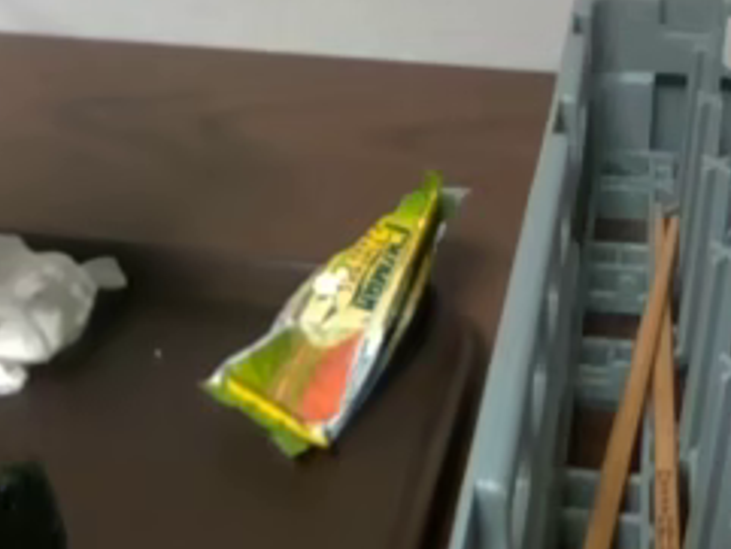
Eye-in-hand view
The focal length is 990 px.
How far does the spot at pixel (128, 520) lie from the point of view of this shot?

13.0 inches

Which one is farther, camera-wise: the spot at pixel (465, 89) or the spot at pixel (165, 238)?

the spot at pixel (465, 89)

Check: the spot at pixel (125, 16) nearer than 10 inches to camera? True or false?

false

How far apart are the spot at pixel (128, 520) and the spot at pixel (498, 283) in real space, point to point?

6.8 inches

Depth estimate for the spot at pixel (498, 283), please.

16.5 inches

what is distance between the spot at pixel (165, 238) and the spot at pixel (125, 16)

10.2 inches

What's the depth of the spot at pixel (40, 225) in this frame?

19.0 inches

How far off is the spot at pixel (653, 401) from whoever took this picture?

12.9 inches

